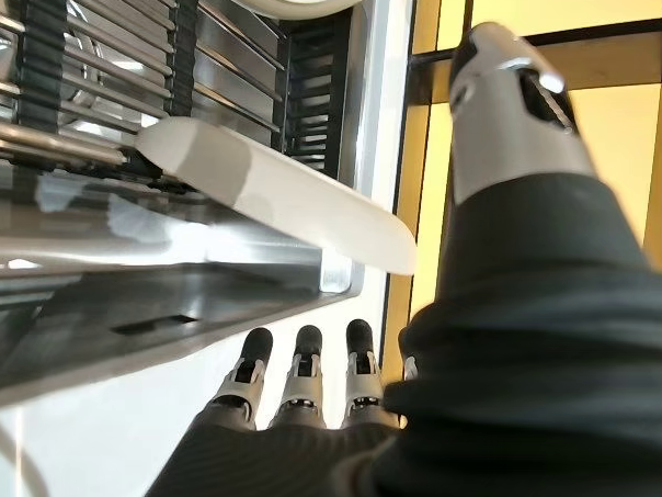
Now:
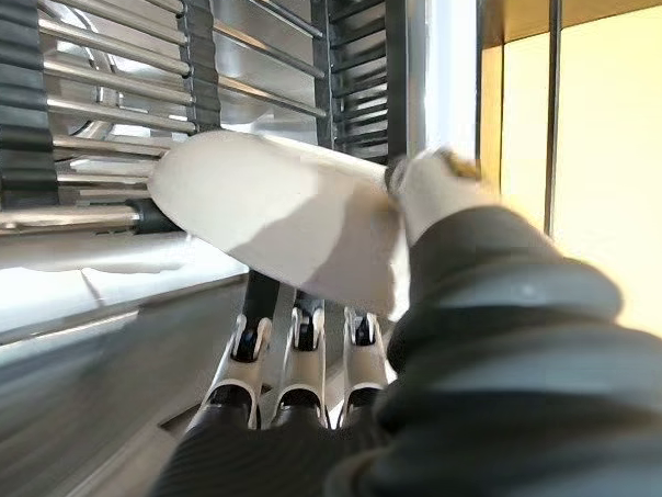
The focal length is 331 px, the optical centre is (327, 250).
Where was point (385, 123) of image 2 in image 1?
[324, 146]
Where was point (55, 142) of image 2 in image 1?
[61, 104]
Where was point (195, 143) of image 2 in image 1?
[173, 120]
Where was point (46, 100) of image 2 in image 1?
[61, 72]
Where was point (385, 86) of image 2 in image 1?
[327, 117]
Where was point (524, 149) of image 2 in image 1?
[435, 187]
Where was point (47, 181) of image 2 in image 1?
[50, 130]
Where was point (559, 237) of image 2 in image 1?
hidden
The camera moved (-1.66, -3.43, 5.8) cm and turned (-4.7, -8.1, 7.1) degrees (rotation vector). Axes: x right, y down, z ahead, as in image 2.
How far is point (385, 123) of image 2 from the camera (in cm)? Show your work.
Match in image 1: (324, 146)
Lens distortion: small
With the camera's turn undone = (324, 146) rotated by (4.7, 8.1, -7.1) degrees = (356, 113)
Parallax in x = 356 - 385 = -29 px
Pixels from centre = 356 - 327 = 29 px
Depth = (focal length * move right - pixels from centre * move ahead) / parallax = (331 * (-1.66) - 29 * 5.8) / (-29) = (-549.46 - 168.2) / (-29) = -717.66 / (-29) = 24.7 cm
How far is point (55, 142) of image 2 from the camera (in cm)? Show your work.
Match in image 1: (61, 104)
Lens distortion: small
With the camera's turn undone = (61, 104) rotated by (4.7, 8.1, -7.1) degrees = (107, 116)
Parallax in x = 107 - 55 = 52 px
Pixels from centre = 107 - 327 = -220 px
Depth = (focal length * move right - pixels from centre * move ahead) / parallax = (331 * (-1.66) - (-220) * 5.8) / 52 = (-549.46 - (-1276)) / 52 = 726.54 / 52 = 14.0 cm
